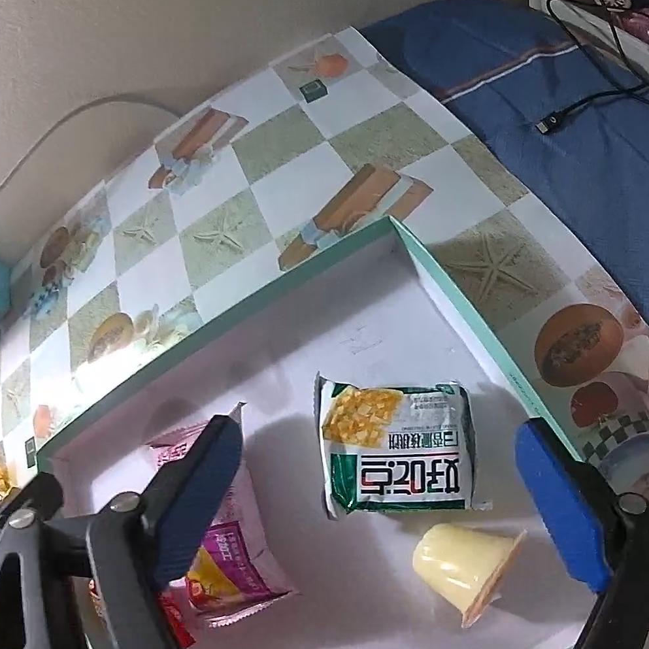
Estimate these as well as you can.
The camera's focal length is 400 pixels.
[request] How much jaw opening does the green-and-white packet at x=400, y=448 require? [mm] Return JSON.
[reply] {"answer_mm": 65}
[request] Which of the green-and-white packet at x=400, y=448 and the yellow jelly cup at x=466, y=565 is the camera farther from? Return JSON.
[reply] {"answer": "green-and-white packet"}
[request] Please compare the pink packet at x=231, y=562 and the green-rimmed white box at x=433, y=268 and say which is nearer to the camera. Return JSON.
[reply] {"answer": "pink packet"}
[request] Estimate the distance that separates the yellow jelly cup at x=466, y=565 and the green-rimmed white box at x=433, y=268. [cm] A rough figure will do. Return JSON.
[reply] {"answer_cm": 14}
